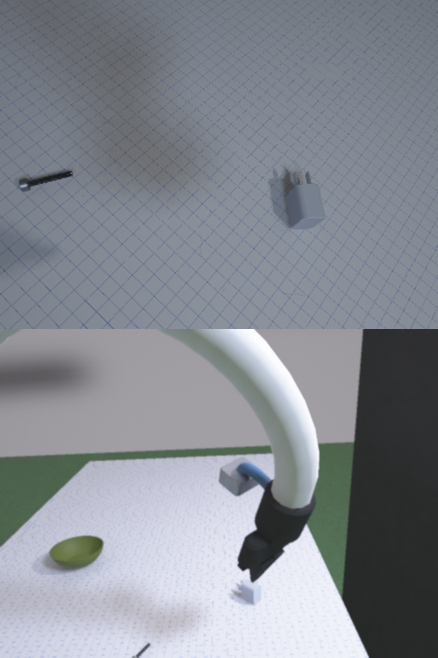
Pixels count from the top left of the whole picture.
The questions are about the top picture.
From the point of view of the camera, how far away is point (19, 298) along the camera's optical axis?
252 millimetres

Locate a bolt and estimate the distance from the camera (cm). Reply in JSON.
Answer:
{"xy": [28, 184], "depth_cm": 28.6}

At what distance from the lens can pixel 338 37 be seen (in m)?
0.447

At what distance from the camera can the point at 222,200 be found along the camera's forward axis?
0.316m

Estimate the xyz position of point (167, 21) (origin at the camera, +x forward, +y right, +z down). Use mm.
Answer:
(410, -61, -166)

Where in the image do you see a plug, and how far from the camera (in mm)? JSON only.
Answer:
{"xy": [304, 204], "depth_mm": 290}

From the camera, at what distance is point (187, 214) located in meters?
0.304

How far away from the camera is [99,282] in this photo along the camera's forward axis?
26.6 centimetres

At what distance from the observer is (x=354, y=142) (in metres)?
0.373

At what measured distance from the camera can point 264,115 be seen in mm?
370

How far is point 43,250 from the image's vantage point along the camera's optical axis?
0.889 feet
